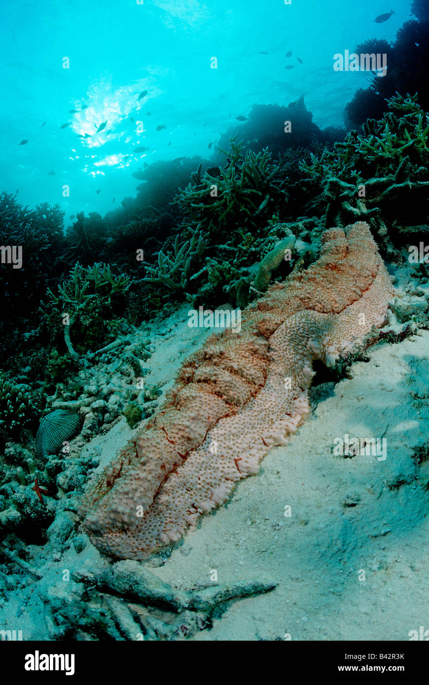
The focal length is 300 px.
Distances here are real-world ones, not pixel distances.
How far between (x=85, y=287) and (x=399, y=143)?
20.8ft

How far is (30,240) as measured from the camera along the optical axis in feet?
26.0

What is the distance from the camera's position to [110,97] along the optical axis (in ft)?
153

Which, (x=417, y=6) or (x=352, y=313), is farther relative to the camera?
(x=417, y=6)

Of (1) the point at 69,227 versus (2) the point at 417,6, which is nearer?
(1) the point at 69,227

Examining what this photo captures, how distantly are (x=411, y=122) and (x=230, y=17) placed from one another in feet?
192

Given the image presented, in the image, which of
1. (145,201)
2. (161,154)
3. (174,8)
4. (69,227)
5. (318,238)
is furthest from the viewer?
(161,154)

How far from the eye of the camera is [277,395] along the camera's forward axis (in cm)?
269

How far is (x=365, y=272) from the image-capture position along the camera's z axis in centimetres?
369

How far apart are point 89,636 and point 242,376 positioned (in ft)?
6.74

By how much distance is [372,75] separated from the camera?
4097 cm

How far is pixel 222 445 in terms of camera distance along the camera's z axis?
2408mm

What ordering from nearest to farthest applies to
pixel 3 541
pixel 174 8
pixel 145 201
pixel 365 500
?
pixel 365 500 < pixel 3 541 < pixel 145 201 < pixel 174 8

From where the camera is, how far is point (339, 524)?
6.57 ft

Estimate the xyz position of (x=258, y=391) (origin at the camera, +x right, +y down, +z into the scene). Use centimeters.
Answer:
(39, 44, 267)

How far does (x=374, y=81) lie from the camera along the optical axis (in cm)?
1378

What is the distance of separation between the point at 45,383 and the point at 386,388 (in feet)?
17.3

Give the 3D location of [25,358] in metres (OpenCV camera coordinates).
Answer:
(-3.94, 0.32, 6.18)

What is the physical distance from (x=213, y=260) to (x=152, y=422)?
13.4ft

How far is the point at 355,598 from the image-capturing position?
64.5 inches

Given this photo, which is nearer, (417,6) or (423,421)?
(423,421)

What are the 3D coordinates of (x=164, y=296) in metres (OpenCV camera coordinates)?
(-1.07, -0.99, 6.39)

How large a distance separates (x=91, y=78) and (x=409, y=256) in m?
63.3
